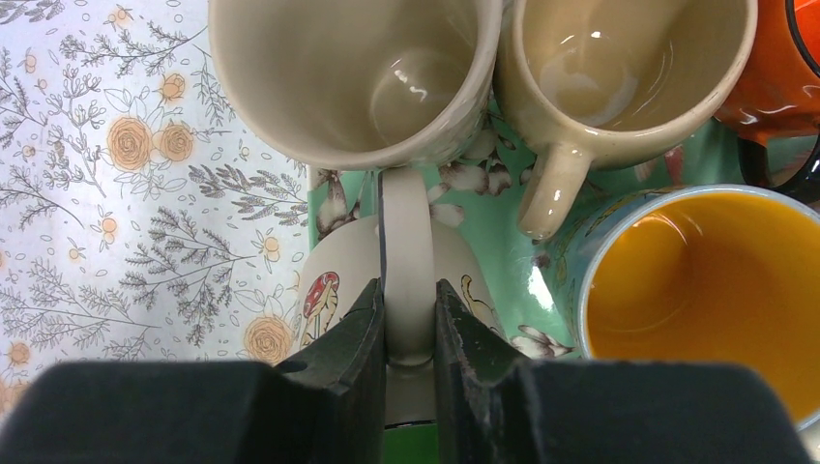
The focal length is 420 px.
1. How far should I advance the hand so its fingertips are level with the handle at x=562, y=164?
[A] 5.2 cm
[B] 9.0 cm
[A] 5.2 cm
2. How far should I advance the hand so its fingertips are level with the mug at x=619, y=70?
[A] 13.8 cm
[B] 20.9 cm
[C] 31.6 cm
[A] 13.8 cm
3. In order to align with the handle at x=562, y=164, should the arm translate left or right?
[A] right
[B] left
[A] right
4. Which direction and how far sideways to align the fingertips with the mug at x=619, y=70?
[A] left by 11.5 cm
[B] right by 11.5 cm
[B] right by 11.5 cm
